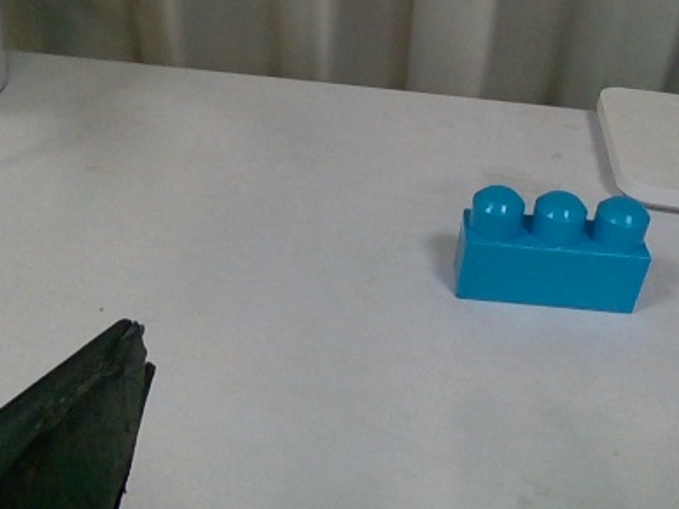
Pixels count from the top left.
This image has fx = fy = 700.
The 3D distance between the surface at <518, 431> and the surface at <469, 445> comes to 2.5 centimetres.
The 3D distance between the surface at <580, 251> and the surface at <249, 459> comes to 19.5 centimetres.
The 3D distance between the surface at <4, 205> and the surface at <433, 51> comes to 39.8 centimetres.
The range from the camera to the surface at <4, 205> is 45.3 centimetres.
